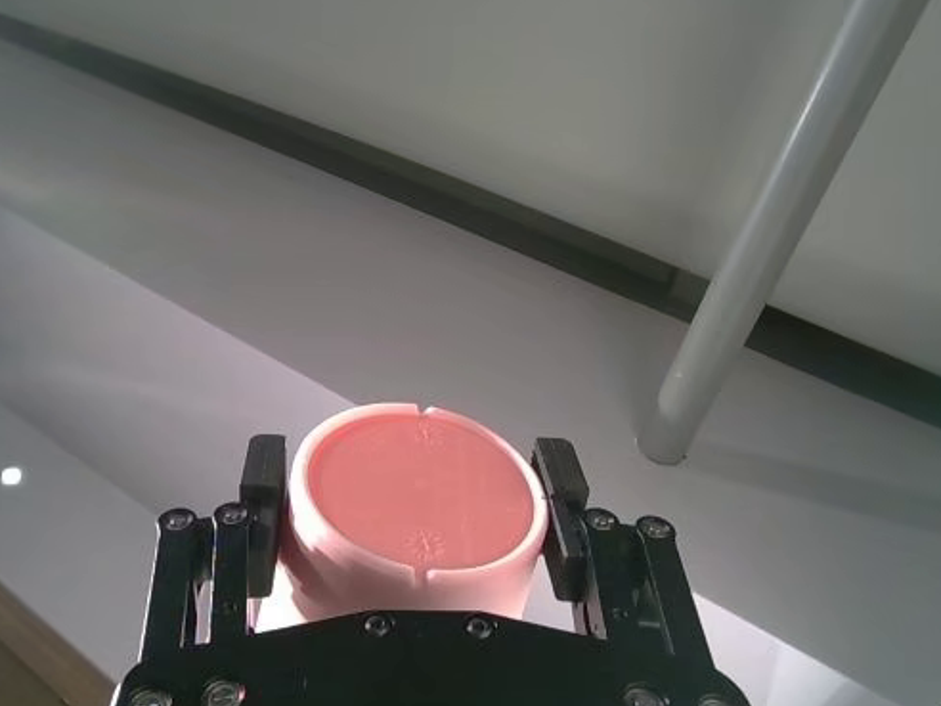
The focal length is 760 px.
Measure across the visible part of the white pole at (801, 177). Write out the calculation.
Real size ~ 4.2 cm
Edges: (773, 164), (825, 189)
Size in pixels = sqrt((825 - 773)**2 + (189 - 164)**2) = 58 px
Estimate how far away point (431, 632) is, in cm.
12.1
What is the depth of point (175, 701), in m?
0.109
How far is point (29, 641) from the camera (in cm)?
121.1
